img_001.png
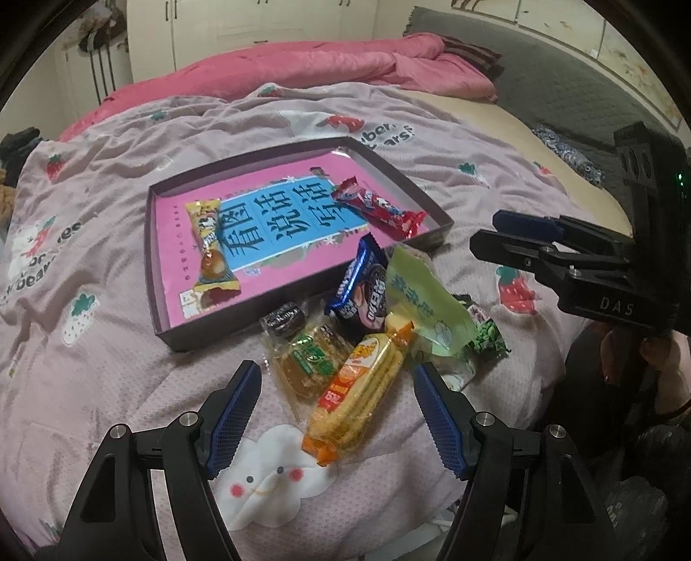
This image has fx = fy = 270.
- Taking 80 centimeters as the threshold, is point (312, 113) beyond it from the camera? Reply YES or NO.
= NO.
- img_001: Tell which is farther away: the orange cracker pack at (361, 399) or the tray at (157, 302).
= tray
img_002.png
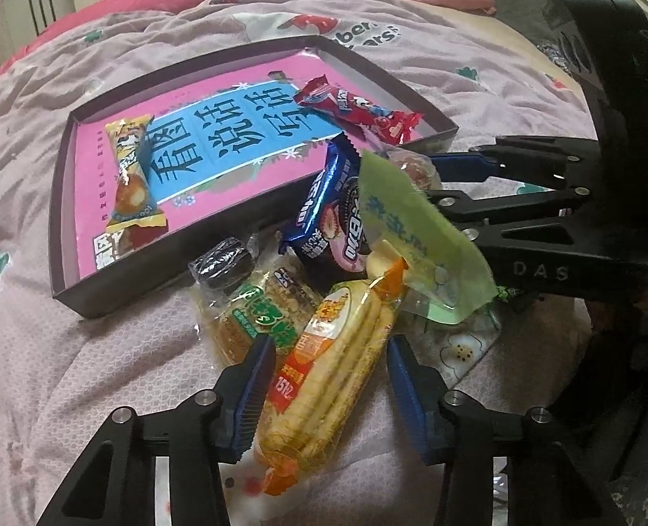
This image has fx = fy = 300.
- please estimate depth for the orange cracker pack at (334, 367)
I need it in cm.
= 10.2
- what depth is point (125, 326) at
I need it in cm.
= 13.7
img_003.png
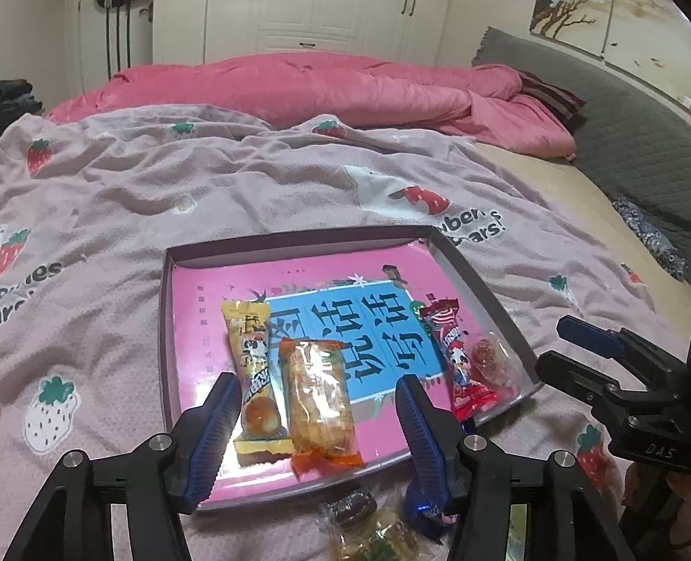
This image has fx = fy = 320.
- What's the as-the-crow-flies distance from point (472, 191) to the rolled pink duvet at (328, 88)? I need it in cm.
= 41.0
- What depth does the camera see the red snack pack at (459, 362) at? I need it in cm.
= 24.1
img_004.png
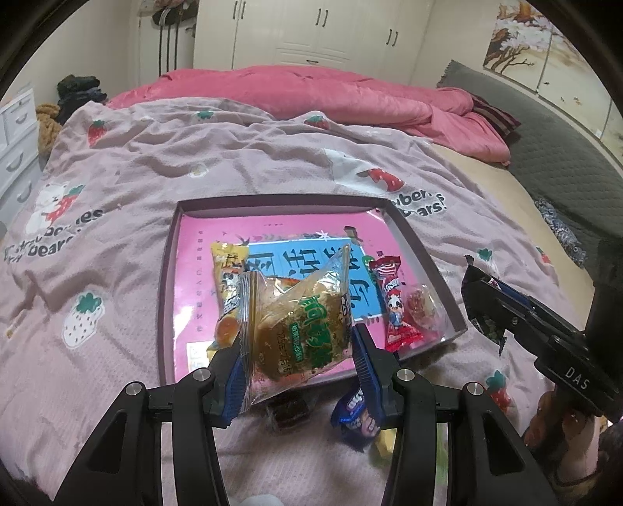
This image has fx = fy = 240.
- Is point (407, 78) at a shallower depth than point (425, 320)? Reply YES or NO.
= NO.
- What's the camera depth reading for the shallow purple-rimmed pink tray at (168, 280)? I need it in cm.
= 20.6
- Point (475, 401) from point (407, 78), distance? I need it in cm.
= 320.6
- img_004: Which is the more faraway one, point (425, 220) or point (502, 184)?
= point (502, 184)
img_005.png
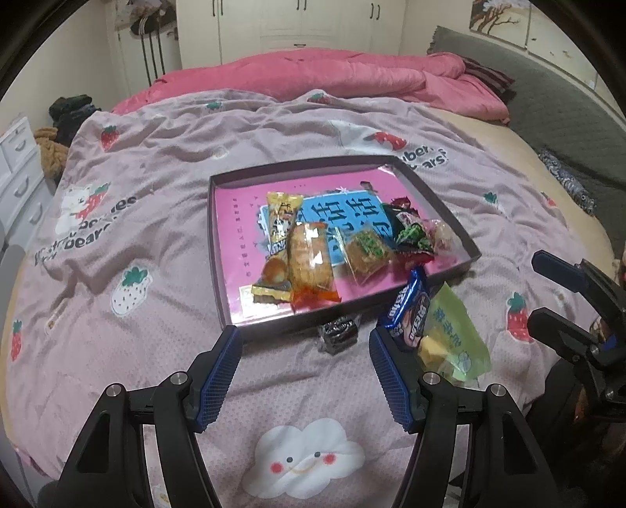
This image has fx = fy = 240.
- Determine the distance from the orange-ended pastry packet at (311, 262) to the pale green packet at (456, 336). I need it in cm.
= 14.7
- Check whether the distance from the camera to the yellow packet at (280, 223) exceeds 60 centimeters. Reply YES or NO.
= NO.
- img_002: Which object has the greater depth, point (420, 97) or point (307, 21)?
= point (307, 21)
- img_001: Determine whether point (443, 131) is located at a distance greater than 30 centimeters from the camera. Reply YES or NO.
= YES.
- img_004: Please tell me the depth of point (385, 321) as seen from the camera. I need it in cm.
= 24.3
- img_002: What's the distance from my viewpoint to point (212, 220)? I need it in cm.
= 14.0
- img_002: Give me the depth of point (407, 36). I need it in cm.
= 33.0
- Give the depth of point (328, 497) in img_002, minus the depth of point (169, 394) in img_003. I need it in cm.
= -7.0
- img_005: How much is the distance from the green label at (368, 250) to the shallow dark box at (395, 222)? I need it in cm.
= 5.3
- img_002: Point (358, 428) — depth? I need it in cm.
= 12.6
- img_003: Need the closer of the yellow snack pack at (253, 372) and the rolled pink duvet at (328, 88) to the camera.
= yellow snack pack
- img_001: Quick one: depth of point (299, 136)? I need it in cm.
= 40.1
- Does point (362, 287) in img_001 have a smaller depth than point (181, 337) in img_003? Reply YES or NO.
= YES.
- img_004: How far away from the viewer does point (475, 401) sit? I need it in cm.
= 5.5
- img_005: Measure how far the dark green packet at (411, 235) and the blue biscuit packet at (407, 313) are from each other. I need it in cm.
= 8.6
